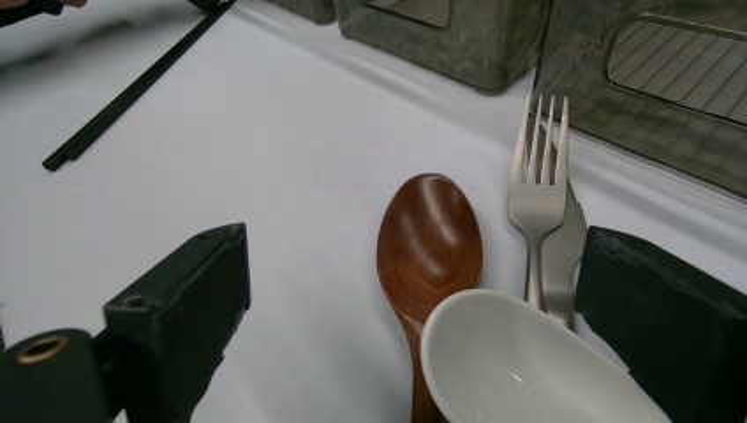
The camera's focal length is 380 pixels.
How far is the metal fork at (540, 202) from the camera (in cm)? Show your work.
True size ≈ 2.3 cm
Edge pixels: (508, 200), (564, 205)
Size in the image = √((564 − 508)² + (205 − 200)²) = 56 px
Distance from the camera = focal length × true size ÷ size in the image = 380 × 2.3 ÷ 56 = 15.6 cm
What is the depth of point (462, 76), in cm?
22.9
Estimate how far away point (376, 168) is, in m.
0.198
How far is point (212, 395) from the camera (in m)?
0.135
